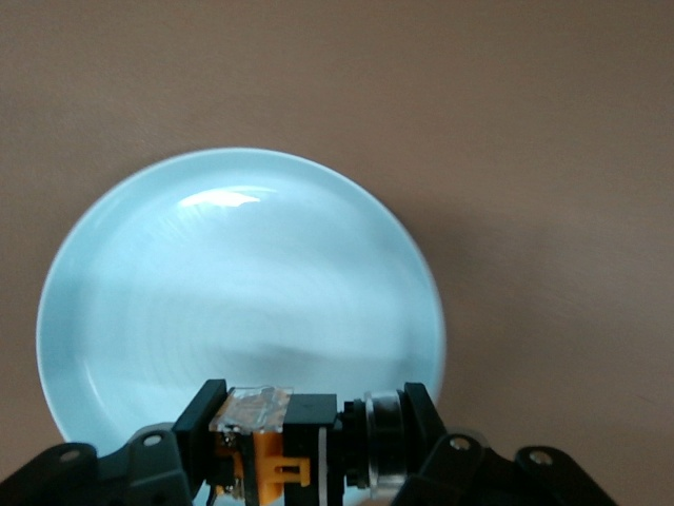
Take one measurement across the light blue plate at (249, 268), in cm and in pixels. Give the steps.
Real span ≈ 17.5 cm
Opposite edges: (38, 322), (422, 255)
Span in pixels = √((422 − 38)² + (322 − 255)²) = 390 px
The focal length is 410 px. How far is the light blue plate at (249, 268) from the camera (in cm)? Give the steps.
Depth = focal length × real span / span in pixels = 410 × 17.5 / 390 = 18.4 cm
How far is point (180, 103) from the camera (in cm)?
19.0
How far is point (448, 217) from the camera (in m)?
0.206
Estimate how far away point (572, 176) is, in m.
0.208
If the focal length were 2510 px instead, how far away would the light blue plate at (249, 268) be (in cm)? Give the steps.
Depth = focal length × real span / span in pixels = 2510 × 17.5 / 390 = 112.6 cm
